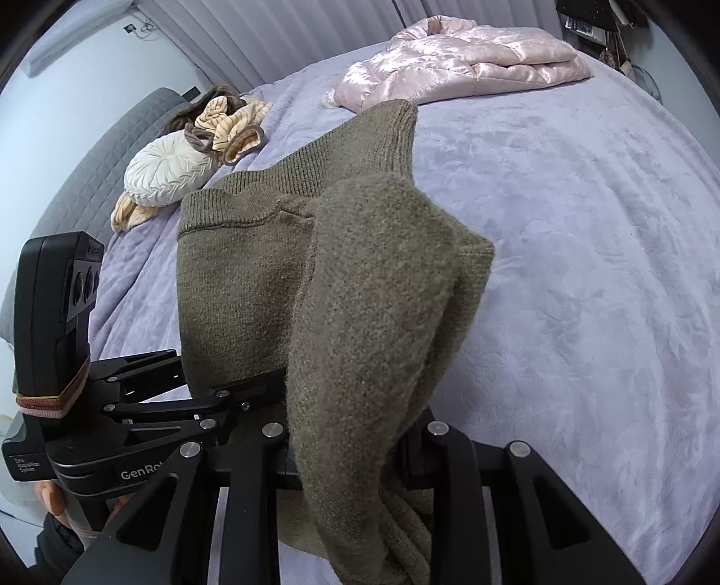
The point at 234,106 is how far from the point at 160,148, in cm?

They're about 29.2 cm apart.

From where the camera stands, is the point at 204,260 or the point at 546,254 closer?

It looks like the point at 204,260 is nearer.

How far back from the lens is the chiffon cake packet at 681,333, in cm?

No chiffon cake packet in view, so I can't say.

